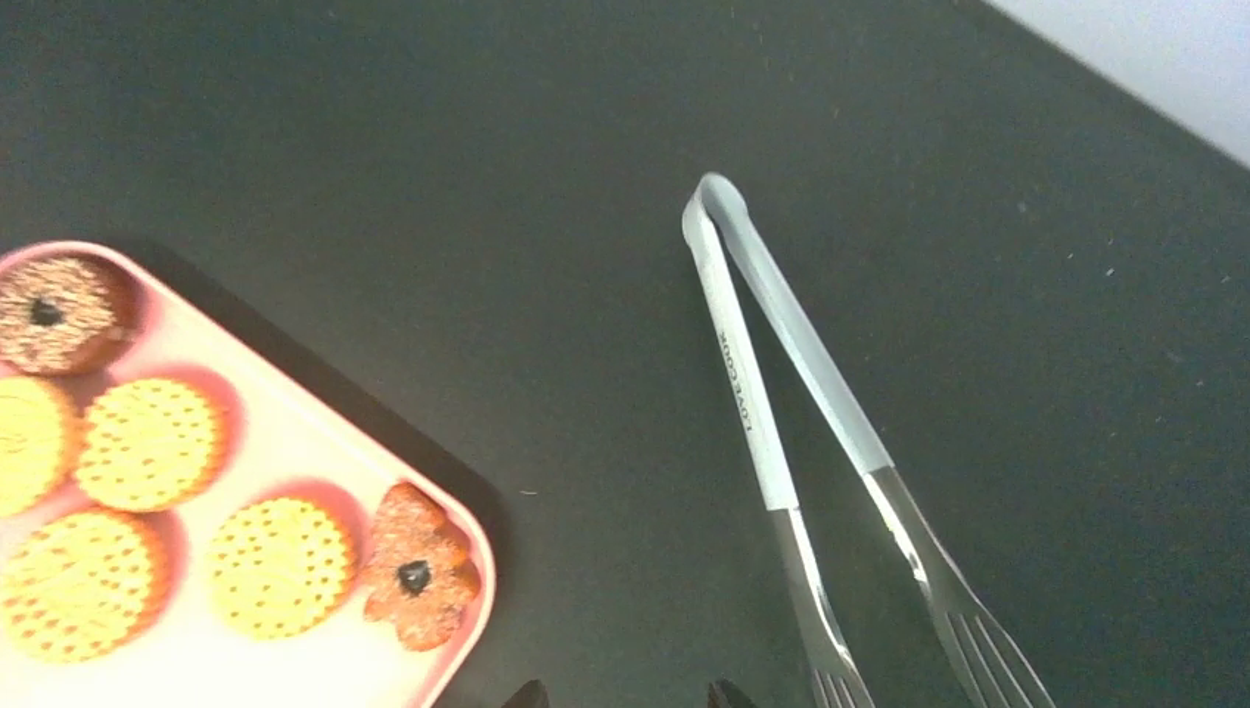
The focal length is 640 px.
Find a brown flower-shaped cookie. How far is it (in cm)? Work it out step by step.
Pixel: (419, 575)
Edges: (372, 540), (464, 606)
Size in pixels = √((464 - 372)² + (606 - 540)²) = 113 px
Real size ≈ 3.9 cm
Depth = focal length · real size / size in pixels = 640 · 3.9 / 113 = 22.1 cm
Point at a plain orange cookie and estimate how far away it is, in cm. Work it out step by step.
Pixel: (84, 578)
Edges: (54, 521), (110, 651)
Size in pixels = √((110 - 54)² + (651 - 521)²) = 142 px
Real size ≈ 4.7 cm
Depth = focal length · real size / size in pixels = 640 · 4.7 / 142 = 21.2 cm
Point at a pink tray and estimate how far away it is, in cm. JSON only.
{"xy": [193, 664], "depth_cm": 21.4}
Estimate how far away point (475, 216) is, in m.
0.26
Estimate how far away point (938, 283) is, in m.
0.28
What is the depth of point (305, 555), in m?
0.21
